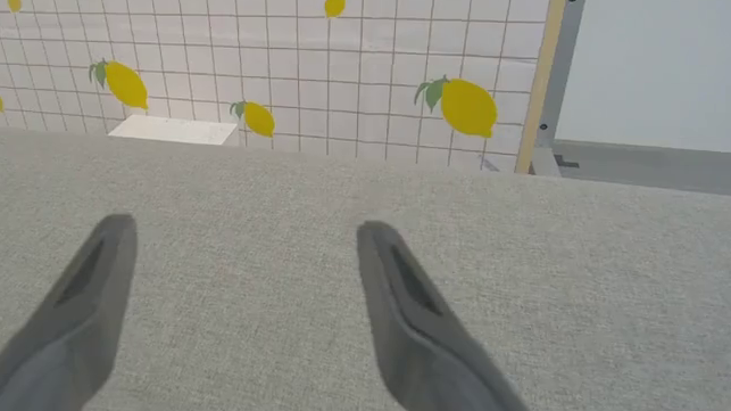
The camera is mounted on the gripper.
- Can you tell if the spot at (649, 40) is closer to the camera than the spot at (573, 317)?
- no
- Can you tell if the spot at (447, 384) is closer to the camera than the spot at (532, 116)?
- yes
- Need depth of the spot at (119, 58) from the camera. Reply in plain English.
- Looking through the camera, the spot at (119, 58) is about 922 mm away.
